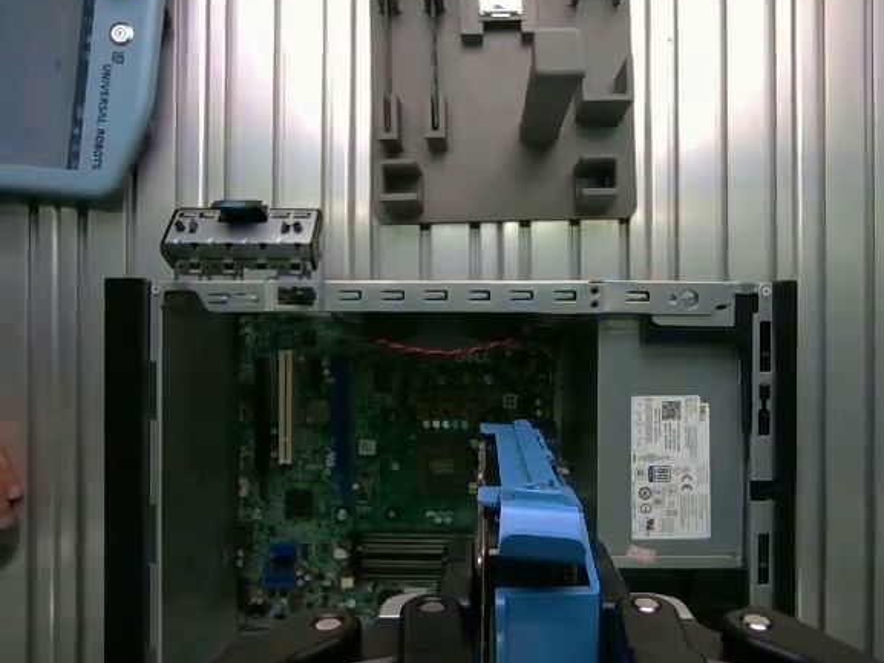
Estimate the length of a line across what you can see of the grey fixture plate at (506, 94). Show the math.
Actual size ≈ 20.2 cm
Opposite edges: (372, 90), (632, 87)
Apparent size = √((632 - 372)² + (90 - 87)²) = 260 px
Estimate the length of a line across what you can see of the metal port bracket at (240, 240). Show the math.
Actual size ≈ 9.1 cm
Opposite edges: (161, 240), (317, 240)
Apparent size = 317 - 161 = 156 px
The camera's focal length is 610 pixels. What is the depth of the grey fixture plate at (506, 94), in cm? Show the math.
Depth = focal length × actual size / apparent size = 610 × 20.2 / 260 = 47.4 cm
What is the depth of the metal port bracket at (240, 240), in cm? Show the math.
Depth = focal length × actual size / apparent size = 610 × 9.1 / 156 = 35.6 cm
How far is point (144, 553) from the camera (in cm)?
31.3
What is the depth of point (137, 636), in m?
0.311
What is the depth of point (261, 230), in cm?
35.5
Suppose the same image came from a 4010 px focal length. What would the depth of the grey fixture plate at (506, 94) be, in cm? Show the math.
Depth = focal length × actual size / apparent size = 4010 × 20.2 / 260 = 311.5 cm
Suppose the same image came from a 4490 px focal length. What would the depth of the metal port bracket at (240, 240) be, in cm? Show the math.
Depth = focal length × actual size / apparent size = 4490 × 9.1 / 156 = 261.9 cm
